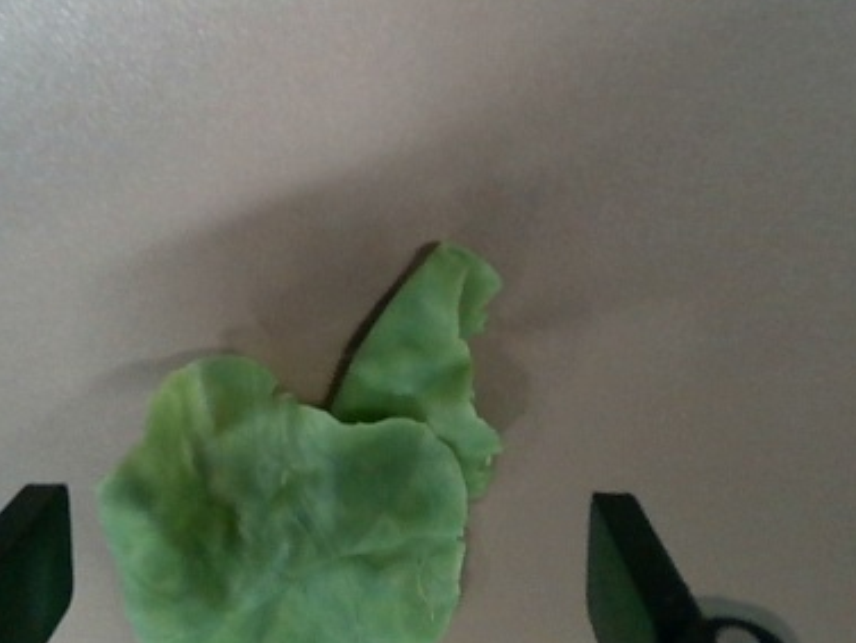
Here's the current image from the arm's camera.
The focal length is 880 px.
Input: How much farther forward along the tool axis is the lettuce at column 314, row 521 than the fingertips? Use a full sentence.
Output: The approach depth from the fingertips to the lettuce at column 314, row 521 is about 2.7 cm.
